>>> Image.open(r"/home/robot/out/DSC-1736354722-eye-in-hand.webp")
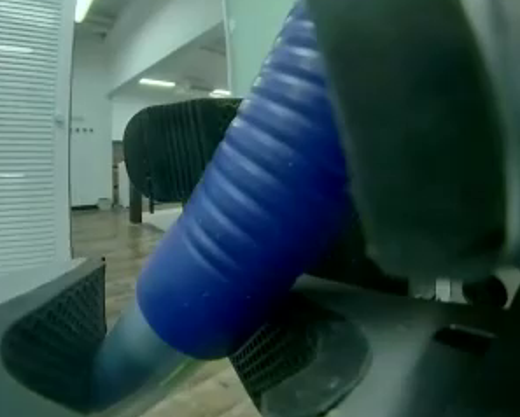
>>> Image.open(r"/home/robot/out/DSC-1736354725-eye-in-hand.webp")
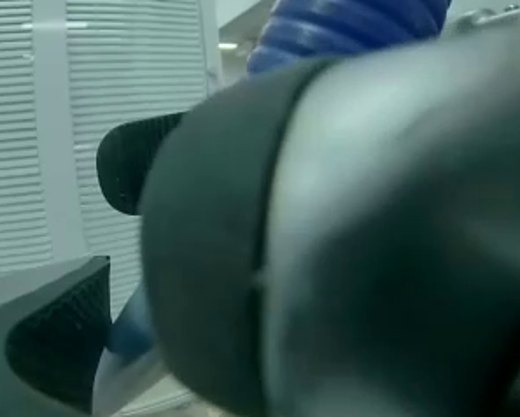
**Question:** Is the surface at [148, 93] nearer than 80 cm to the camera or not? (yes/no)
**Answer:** yes

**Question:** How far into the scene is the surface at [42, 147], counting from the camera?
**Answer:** ~46.0 cm

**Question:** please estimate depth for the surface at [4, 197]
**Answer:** ~43.3 cm

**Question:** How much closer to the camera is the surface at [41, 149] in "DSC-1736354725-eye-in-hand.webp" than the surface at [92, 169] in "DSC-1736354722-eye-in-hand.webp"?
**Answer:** 318.5 cm

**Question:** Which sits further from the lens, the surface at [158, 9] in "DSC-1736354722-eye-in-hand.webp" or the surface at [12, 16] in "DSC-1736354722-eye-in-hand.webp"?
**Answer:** the surface at [158, 9] in "DSC-1736354722-eye-in-hand.webp"

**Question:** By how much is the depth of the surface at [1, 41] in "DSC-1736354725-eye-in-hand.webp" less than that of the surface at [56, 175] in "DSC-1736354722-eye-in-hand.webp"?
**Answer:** 43.9 cm

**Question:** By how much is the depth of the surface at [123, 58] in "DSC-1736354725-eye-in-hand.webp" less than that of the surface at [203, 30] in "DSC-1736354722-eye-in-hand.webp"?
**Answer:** 146.5 cm

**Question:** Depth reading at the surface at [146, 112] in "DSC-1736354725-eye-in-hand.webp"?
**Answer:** ~60.6 cm

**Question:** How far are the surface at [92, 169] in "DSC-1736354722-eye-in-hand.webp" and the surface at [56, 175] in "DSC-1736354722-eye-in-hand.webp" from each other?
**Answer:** ~350.8 cm

